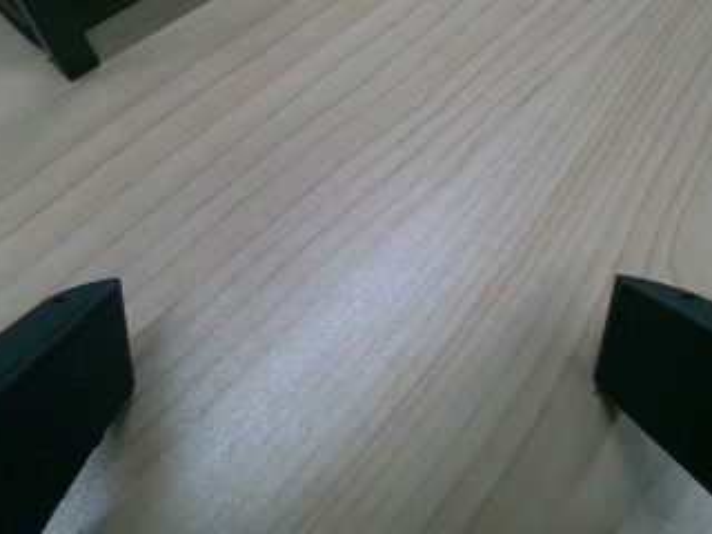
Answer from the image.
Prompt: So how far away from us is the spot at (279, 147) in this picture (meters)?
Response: 0.092 m.

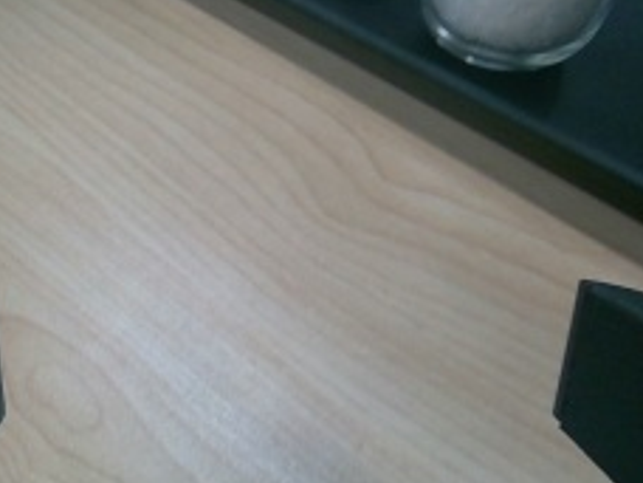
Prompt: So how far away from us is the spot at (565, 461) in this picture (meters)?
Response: 0.150 m.

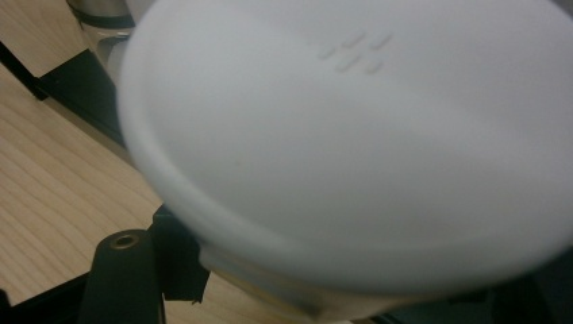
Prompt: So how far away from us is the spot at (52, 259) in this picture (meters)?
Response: 0.176 m.

